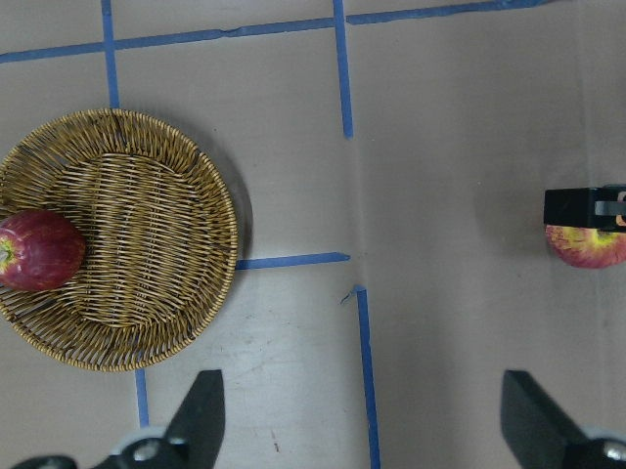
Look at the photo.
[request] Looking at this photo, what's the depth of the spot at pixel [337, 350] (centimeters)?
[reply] About 46.7 cm.
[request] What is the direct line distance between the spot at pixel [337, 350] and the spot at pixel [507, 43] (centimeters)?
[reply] About 35.6 cm.
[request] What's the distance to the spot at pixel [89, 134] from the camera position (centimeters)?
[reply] About 44.5 cm.
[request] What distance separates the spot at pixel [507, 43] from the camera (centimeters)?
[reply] About 45.8 cm.
